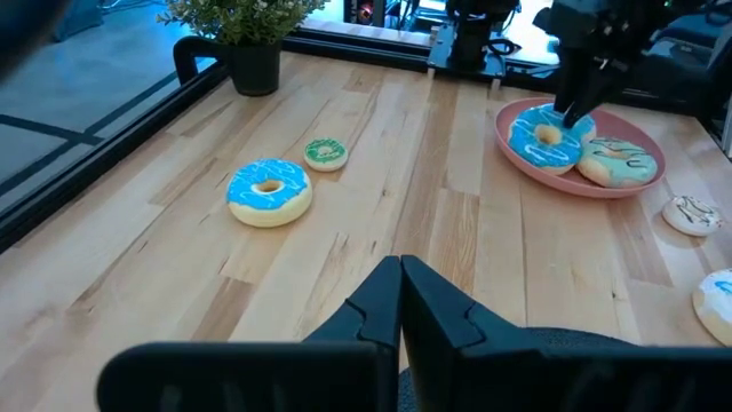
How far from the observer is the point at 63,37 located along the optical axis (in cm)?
295.1

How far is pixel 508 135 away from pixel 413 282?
1.396 ft

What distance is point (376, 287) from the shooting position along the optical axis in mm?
82

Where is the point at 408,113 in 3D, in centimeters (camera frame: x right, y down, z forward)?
(6.0, -14.2, 54.9)

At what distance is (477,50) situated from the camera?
1.981 ft

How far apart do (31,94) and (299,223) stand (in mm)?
2896

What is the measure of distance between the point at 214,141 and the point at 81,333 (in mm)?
265

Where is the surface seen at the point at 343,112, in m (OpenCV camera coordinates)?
(-0.036, -0.141, 0.539)

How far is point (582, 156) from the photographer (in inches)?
17.04

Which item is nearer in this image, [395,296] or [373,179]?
[395,296]

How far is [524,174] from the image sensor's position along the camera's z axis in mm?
454

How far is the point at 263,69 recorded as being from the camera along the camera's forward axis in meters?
0.527

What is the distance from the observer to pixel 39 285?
1.006 feet

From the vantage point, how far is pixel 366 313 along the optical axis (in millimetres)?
70

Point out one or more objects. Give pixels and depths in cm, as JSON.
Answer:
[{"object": "drizzled blue donut", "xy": [536, 141], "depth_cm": 43.6}]

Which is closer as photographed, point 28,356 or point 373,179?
point 28,356

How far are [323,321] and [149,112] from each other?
374 mm

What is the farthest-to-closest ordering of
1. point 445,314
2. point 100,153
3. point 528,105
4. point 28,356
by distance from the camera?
point 528,105, point 100,153, point 28,356, point 445,314
